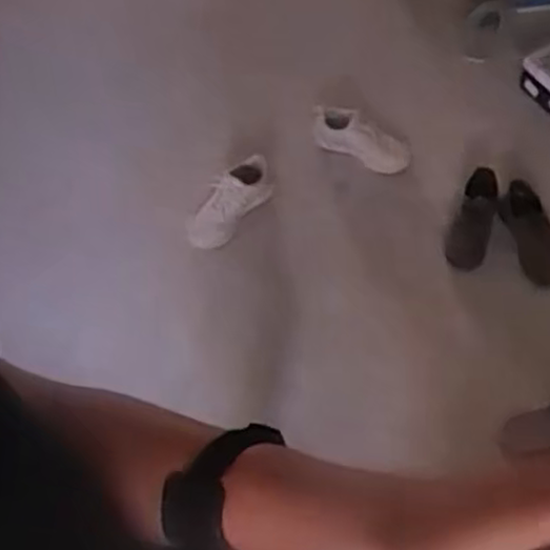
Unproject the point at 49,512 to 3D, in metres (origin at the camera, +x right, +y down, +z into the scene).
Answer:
(-0.111, 0.117, 0.385)

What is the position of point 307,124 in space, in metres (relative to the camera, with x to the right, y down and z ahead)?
(0.086, -0.399, 2.027)

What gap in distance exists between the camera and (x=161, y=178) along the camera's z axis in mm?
1953

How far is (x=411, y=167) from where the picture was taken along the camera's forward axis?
2007mm

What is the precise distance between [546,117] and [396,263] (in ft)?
2.243

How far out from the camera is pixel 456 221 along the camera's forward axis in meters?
1.883

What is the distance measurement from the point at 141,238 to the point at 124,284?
12.2cm

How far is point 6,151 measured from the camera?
1.929 meters

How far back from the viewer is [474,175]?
1922 millimetres

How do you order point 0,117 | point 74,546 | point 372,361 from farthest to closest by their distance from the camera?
point 0,117, point 372,361, point 74,546

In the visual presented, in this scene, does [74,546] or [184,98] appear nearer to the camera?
[74,546]

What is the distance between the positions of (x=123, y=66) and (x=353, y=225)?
0.767m

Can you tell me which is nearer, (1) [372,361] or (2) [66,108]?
(1) [372,361]

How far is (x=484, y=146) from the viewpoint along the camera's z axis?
2038 millimetres

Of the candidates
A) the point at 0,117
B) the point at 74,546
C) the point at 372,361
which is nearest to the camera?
the point at 74,546

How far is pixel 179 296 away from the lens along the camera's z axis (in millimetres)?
1867

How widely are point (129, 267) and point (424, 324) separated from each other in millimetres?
720

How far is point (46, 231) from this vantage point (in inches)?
74.05

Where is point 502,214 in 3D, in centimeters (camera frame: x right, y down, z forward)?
(55.1, -14.8, 184.6)

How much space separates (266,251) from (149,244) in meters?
0.287

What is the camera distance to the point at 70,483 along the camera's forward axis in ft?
1.280

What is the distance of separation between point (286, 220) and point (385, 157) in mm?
328
